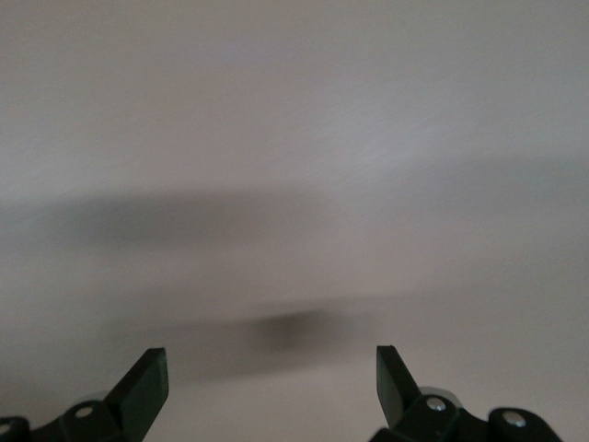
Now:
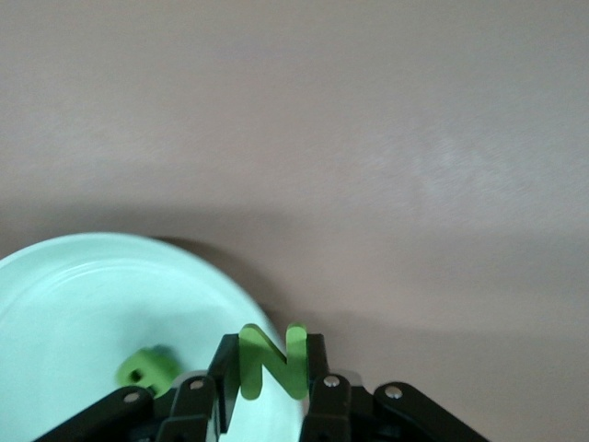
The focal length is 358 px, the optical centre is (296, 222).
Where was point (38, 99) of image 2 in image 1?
out of view
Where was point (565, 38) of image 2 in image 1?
[277, 141]
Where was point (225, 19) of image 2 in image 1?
out of view
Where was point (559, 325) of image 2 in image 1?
[326, 400]
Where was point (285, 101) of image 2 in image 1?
[19, 243]
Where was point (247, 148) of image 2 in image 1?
out of view
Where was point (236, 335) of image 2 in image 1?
on the gripper
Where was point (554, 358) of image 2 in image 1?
[328, 429]
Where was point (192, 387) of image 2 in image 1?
on the gripper
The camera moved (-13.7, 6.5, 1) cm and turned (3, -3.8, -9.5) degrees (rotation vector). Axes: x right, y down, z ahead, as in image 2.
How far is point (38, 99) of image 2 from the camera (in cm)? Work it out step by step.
Match in image 1: out of view, so can't triangulate
Estimated depth ≈ 20.2 cm
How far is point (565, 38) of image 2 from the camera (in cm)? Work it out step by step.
Match in image 1: (277, 141)
Lens distortion: small
With the camera's turn undone = (277, 141) rotated by (-3, 3.8, 9.5) degrees = (313, 160)
Disparity in x = 313 − 565 = -252 px
Pixels from centre = 313 − 296 = 17 px
Depth = (focal length × move right − pixels from centre × move ahead) ÷ disparity = (358 × (-13.7) − 17 × 1) ÷ (-252) = (-4904.6 − 17) ÷ (-252) = -4921.6 ÷ (-252) = 19.5 cm
